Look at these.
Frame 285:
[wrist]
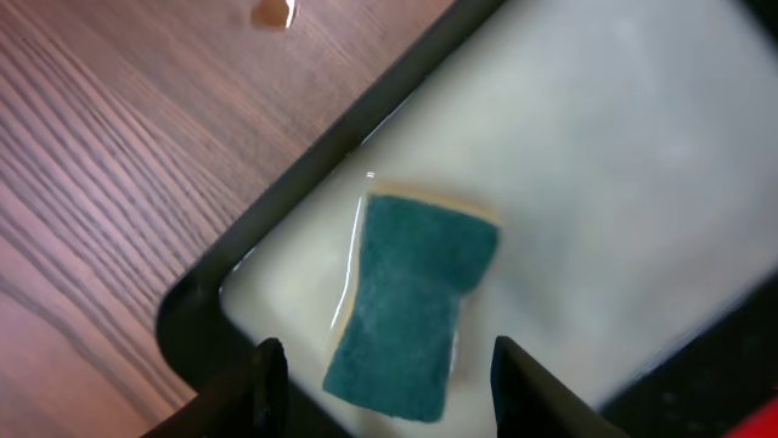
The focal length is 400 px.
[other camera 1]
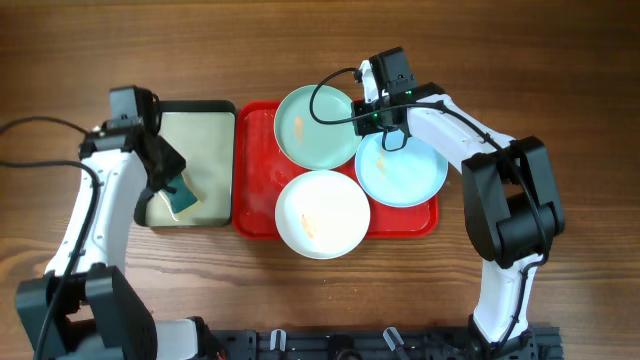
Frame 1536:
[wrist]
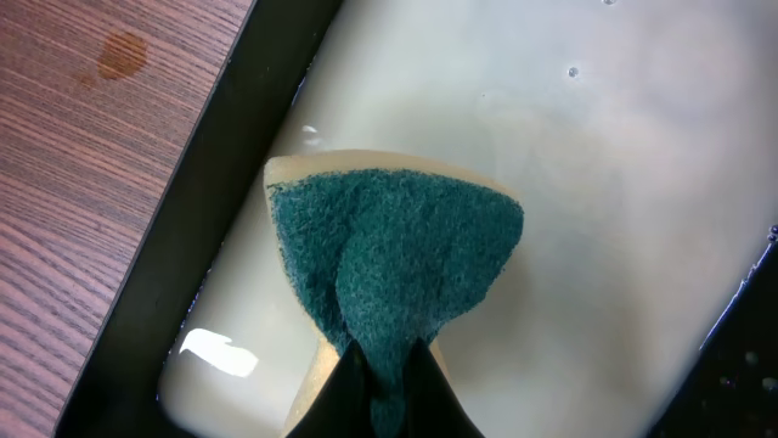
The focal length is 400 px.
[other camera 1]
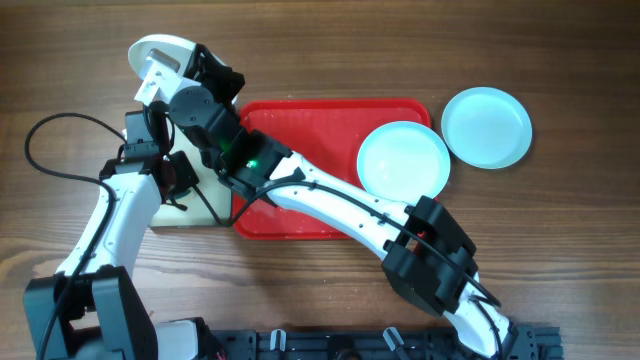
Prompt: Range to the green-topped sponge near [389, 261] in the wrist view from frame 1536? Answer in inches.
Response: The green-topped sponge near [389, 261] in the wrist view from frame 1536 sits about 3.5 inches away.

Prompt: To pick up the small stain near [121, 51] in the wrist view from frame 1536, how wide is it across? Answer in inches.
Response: I'd estimate 0.7 inches.

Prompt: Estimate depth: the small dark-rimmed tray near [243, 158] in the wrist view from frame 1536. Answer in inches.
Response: Close to 5.1 inches.

